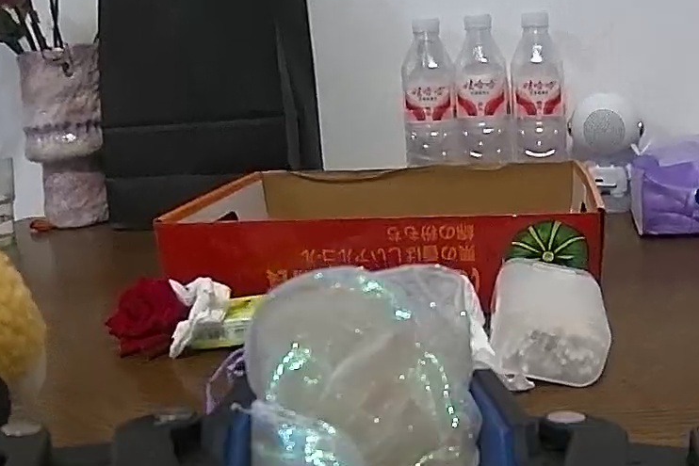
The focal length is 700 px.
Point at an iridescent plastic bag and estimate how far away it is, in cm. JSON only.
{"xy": [366, 423], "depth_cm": 11.6}
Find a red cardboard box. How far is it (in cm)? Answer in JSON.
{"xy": [267, 227], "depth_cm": 48.3}
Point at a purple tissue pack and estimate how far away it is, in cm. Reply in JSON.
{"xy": [690, 184], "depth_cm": 60.9}
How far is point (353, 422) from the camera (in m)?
0.116
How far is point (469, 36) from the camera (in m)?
0.774
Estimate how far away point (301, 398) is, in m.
0.118
